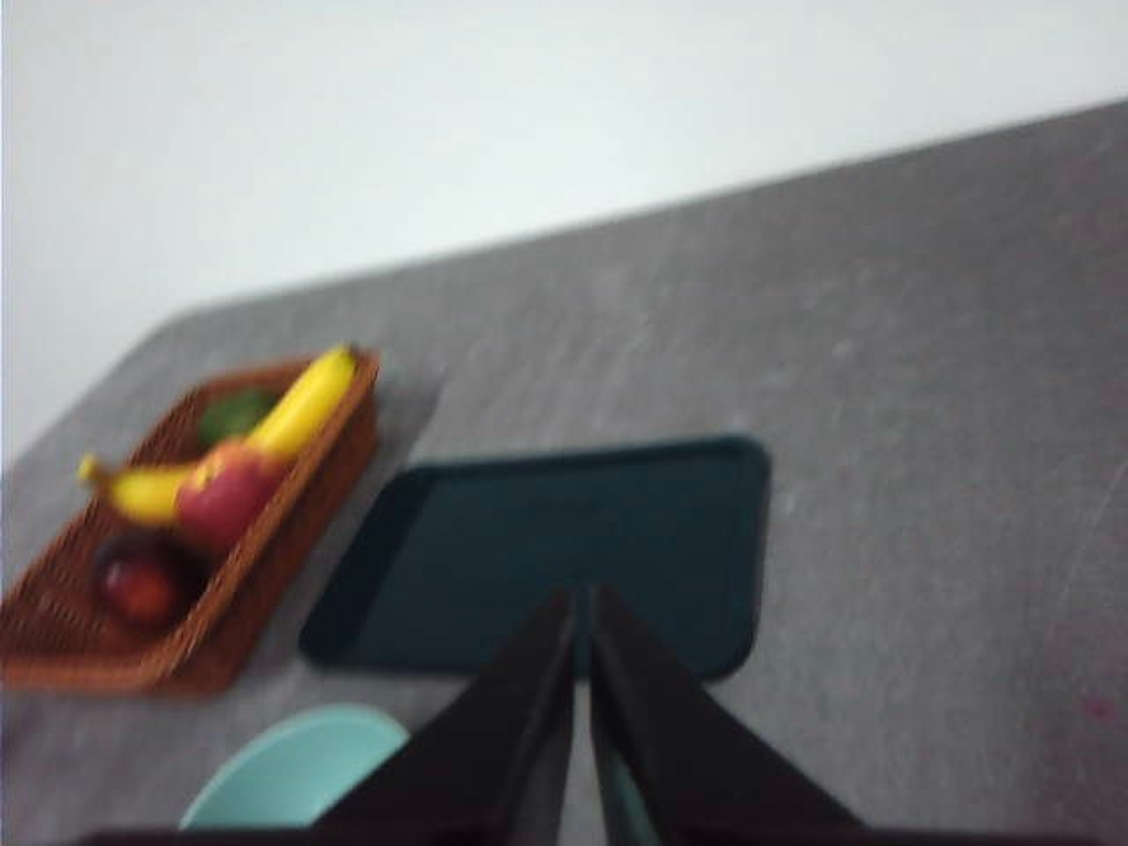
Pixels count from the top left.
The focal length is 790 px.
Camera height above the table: 32.5cm
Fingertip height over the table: 23.1cm
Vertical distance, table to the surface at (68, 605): 3.5cm
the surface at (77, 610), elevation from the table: 2.9cm
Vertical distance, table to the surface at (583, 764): 0.0cm
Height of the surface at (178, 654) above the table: 6.1cm
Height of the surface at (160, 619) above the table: 2.3cm
